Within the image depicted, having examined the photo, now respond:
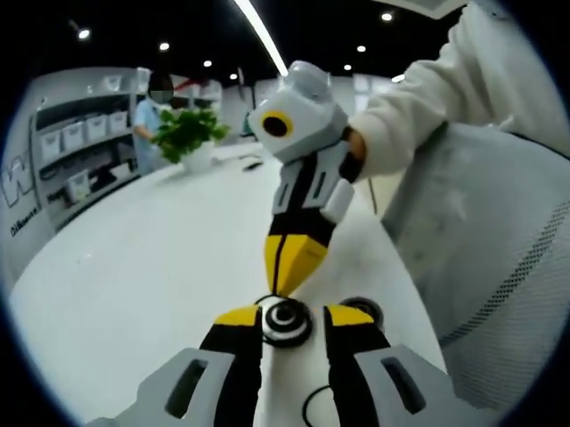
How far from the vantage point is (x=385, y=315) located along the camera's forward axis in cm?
14.0

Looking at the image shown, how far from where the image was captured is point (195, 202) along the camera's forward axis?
417 millimetres

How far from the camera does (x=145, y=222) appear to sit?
339 mm

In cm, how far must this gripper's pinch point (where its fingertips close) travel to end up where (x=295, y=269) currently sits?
2.6

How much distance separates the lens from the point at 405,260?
23.6cm

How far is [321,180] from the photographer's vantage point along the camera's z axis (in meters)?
0.147

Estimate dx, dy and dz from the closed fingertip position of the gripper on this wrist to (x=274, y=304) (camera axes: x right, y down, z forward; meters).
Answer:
(-0.016, 0.013, 0.028)

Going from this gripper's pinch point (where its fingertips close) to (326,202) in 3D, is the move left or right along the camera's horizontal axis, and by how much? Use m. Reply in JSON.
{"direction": "right", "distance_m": 0.023}

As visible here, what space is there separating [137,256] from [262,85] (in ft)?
17.632

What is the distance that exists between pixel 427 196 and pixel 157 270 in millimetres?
395

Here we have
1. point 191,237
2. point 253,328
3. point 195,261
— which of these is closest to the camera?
point 253,328

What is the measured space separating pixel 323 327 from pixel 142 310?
195mm

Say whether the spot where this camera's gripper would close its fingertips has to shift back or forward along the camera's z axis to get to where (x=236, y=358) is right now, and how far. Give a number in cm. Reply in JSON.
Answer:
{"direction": "back", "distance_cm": 5.8}

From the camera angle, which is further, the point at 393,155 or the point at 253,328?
the point at 393,155

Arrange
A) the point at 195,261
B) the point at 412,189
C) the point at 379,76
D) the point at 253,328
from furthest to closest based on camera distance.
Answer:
the point at 379,76 > the point at 412,189 > the point at 195,261 > the point at 253,328

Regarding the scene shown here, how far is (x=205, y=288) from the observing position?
0.184 meters

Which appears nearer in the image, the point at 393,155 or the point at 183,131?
the point at 393,155

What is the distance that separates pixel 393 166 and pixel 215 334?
24.3 centimetres

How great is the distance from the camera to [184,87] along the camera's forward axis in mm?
2550

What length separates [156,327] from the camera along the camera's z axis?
0.130 meters

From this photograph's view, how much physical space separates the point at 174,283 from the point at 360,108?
5303 millimetres

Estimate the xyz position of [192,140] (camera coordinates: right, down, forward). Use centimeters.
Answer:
(-39.1, -31.6, 64.8)

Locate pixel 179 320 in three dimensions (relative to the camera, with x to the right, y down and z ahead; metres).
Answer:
(-0.108, 0.101, 0.142)

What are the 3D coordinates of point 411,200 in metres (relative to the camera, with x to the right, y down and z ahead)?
(0.189, -0.027, 0.250)

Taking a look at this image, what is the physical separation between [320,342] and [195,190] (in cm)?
51.1

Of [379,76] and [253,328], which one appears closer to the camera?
[253,328]

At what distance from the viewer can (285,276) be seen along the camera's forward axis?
128 millimetres
